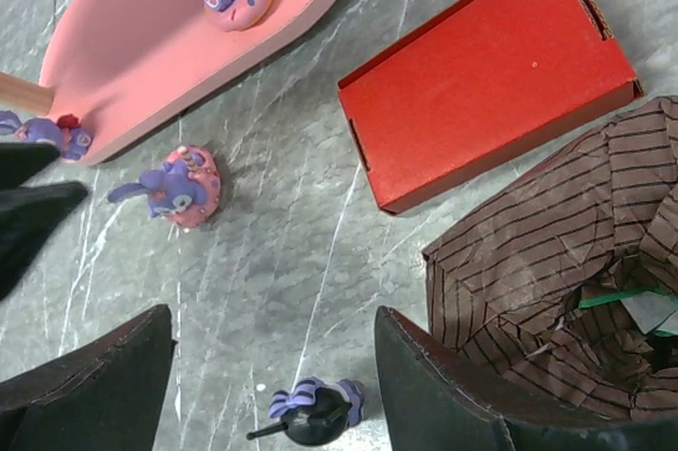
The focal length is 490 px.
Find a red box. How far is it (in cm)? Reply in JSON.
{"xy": [521, 62], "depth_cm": 23.0}
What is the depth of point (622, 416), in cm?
12.3
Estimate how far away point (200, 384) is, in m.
0.375
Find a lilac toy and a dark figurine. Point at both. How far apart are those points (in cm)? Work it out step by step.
Lilac toy: pixel (62, 133), depth ~ 42.8 cm
Dark figurine: pixel (317, 413), depth ~ 25.1 cm
Gap in the image plane ~ 28.6 cm
Depth gap = 42.8 - 25.1 = 17.7 cm
Total distance = sqrt(gap in the image plane**2 + depth gap**2) = sqrt(28.6**2 + 17.7**2) = 33.6 cm
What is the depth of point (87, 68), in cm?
46.0
